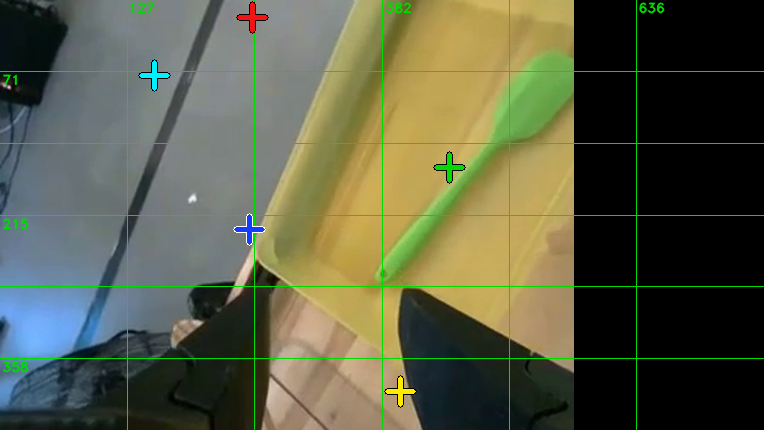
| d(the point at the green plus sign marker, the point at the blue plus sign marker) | 1.33 metres |
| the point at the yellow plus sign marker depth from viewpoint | 0.39 metres |
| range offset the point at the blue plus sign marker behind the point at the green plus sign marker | 1.30 metres |
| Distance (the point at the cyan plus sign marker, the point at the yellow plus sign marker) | 1.94 metres |
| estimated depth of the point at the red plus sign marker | 1.75 metres |
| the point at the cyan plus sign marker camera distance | 2.07 metres |
